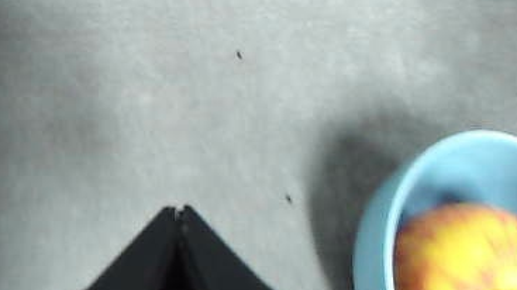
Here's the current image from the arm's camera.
Sideways, where's the bowl at (476, 182) compared to the fingertips? -> right: 13.9cm
10cm forward along the gripper axis — would that still leave it short of the bowl at (476, 182)? (yes/no) -> yes
